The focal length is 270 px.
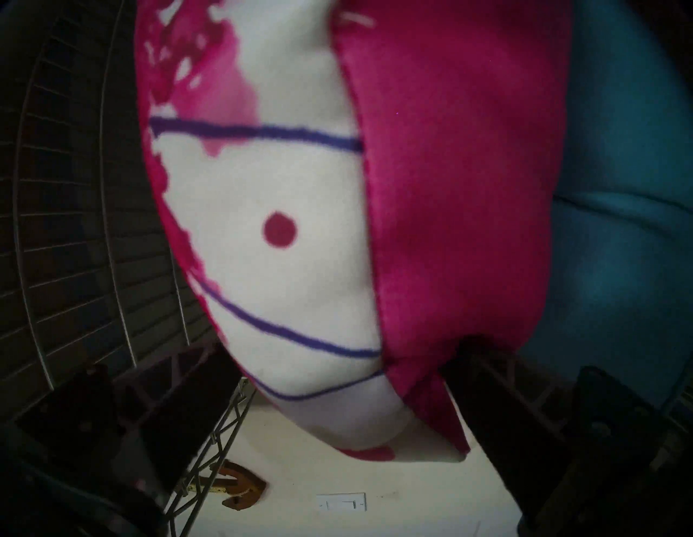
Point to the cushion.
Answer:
(300, 225)

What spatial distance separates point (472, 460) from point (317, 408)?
2.221ft

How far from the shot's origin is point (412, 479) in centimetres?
53.1

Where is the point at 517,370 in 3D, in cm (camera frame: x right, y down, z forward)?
(5.0, 3.0, 7.0)

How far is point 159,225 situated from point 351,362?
0.823ft

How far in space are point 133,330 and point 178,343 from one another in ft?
0.20

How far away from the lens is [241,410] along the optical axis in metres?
0.36

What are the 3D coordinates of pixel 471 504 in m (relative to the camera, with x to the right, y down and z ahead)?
(0.331, 0.619, 0.561)

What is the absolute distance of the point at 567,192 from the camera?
10.0 cm

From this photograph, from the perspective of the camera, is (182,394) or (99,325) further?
(99,325)

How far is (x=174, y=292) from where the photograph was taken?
0.810ft

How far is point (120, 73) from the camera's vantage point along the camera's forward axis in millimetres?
163

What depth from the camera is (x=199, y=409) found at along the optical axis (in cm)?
7.2

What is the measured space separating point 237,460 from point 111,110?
659mm

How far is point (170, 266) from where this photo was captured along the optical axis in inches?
9.59

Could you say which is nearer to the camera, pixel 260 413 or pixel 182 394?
pixel 182 394

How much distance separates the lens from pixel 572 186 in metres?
0.10

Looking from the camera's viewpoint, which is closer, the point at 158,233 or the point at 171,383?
the point at 171,383
